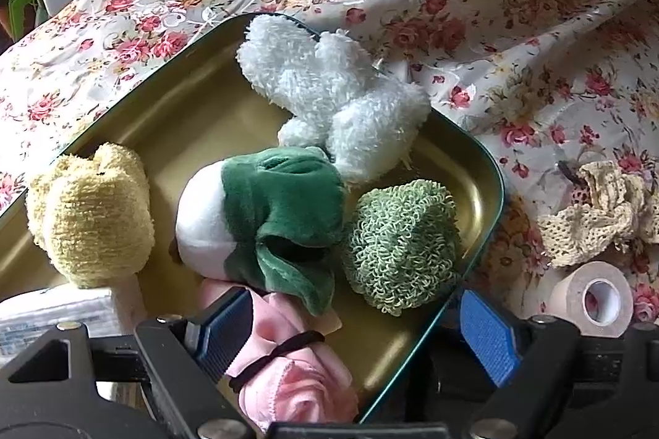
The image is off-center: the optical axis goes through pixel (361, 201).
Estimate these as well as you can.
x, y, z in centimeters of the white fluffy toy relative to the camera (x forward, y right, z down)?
(24.3, -0.5, -4.1)

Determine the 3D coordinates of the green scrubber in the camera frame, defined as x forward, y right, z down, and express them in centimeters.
(20.3, 1.9, 2.3)

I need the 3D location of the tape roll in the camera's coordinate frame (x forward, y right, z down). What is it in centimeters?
(24.5, 14.1, 6.8)

